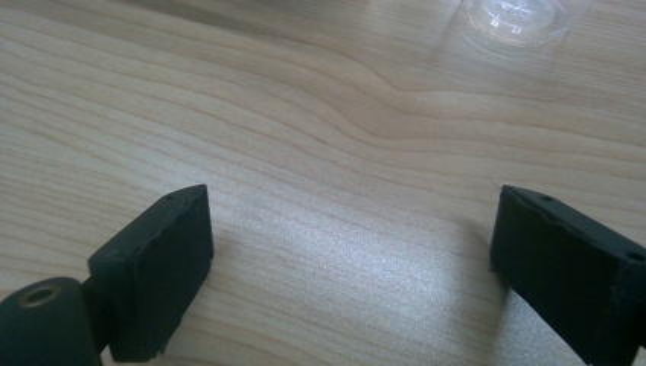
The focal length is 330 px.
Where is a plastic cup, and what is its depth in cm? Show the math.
Location: (523, 23)
Endpoints: (471, 23), (573, 23)
Span in the image = 573 − 471 = 102 px
Actual span ≈ 4.6 cm
Distance from the camera = focal length × actual span ÷ span in the image = 330 × 4.6 ÷ 102 = 14.9 cm
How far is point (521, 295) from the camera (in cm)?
7.8
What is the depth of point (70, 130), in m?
0.124
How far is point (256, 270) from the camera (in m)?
0.099
